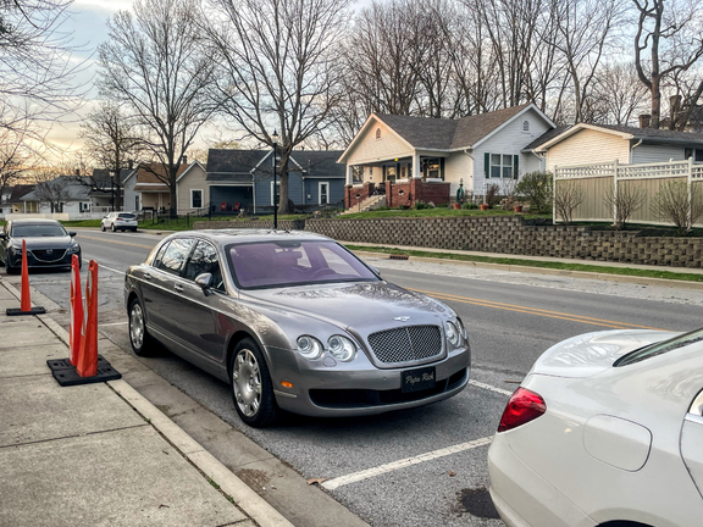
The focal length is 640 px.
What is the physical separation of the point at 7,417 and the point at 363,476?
9.41ft

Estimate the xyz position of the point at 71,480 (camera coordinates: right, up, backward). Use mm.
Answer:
(-1708, -1321, -3897)

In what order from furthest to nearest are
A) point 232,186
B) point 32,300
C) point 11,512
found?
point 232,186 → point 32,300 → point 11,512

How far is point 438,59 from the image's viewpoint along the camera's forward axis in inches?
2026

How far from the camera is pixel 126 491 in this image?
379cm

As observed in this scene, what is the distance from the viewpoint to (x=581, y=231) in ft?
68.7

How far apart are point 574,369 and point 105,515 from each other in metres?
2.58

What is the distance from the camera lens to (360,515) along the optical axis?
378 cm

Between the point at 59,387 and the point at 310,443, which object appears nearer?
the point at 310,443

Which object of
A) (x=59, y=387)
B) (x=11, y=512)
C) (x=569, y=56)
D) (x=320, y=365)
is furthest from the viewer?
(x=569, y=56)

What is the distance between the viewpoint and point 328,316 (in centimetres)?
498

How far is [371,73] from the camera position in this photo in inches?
2058

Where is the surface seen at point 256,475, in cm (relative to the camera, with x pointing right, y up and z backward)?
(-64, -143, -434)

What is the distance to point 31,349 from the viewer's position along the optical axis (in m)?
7.48

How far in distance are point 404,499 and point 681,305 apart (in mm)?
10120

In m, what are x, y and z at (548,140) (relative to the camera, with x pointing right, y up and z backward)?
(10.51, 6.55, -34.46)

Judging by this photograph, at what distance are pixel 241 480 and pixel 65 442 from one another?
4.56 ft

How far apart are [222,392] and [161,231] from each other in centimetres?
4308

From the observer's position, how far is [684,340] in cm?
272

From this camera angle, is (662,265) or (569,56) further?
(569,56)

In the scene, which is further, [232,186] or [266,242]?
[232,186]

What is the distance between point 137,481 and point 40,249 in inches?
595

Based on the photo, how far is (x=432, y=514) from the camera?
3.79 m
